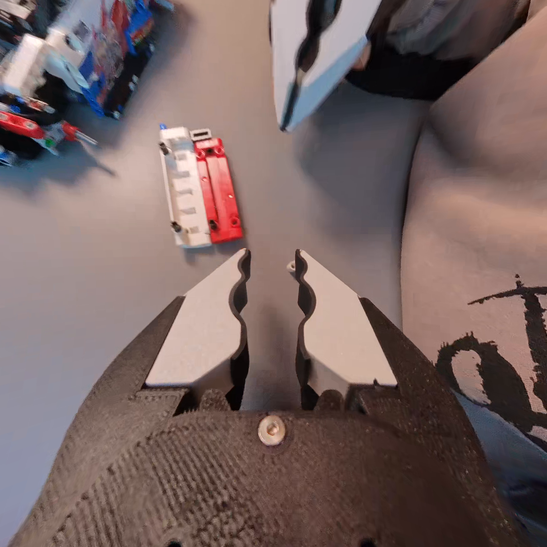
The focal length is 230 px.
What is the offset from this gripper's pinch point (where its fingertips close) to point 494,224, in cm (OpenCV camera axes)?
(15.4, -2.0, 0.7)

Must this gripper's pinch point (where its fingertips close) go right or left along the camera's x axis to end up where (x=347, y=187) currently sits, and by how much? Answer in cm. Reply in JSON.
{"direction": "right", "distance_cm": 7.2}

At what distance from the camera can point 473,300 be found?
6.15 inches

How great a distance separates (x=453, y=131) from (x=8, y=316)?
37.9cm

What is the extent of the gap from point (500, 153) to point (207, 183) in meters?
0.23

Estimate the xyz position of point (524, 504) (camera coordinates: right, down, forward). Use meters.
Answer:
(0.174, 0.161, 0.160)

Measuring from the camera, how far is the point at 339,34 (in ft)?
0.43

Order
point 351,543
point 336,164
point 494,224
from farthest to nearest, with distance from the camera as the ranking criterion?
1. point 336,164
2. point 494,224
3. point 351,543

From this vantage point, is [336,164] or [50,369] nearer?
[50,369]

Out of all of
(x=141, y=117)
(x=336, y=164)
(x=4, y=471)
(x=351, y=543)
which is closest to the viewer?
(x=351, y=543)

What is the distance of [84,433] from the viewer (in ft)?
0.17

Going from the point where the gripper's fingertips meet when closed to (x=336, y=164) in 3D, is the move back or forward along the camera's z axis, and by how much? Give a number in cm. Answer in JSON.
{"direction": "forward", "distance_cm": 7.5}

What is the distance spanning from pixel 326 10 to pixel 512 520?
30.7 cm

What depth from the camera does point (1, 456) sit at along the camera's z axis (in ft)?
0.42

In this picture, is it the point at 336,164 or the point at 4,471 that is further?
the point at 336,164

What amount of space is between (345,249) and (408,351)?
144mm

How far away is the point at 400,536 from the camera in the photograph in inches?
1.47

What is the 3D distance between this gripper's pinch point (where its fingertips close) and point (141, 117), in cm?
16.6

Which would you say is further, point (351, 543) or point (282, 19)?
point (282, 19)

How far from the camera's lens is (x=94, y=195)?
0.559ft

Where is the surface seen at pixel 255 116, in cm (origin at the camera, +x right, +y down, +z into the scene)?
(-1.8, -15.1, 22.0)

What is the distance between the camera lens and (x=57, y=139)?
16.0 cm

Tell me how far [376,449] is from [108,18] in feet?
0.93

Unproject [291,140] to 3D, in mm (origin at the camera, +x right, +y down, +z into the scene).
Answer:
(17, -129, 222)

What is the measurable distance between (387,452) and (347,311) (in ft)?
0.15

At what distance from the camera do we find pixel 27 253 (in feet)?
0.50

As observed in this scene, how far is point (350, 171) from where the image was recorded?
0.23m
